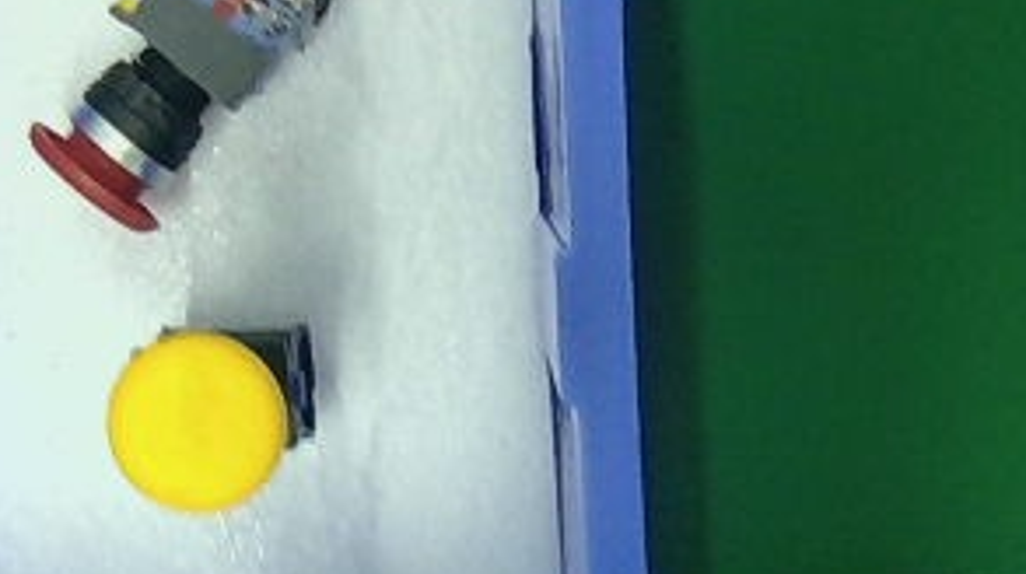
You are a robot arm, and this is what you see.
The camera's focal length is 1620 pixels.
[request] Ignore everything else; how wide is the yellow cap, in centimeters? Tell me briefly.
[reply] The yellow cap: about 3.8 cm.
